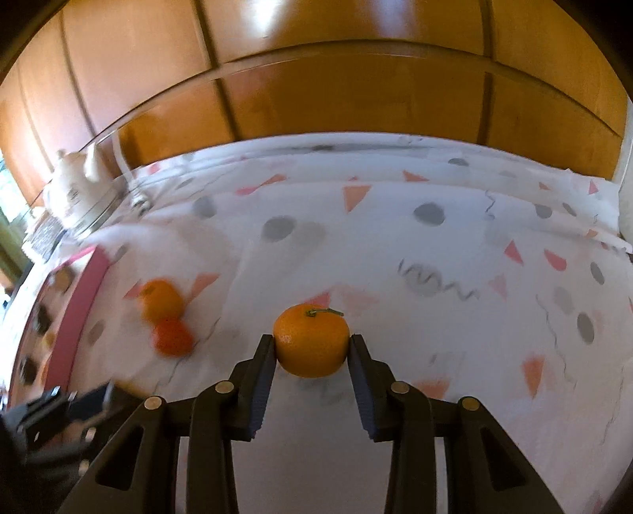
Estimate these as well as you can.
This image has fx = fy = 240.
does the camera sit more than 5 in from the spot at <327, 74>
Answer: Yes
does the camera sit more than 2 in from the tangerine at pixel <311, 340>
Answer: Yes
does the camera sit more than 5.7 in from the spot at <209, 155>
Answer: Yes
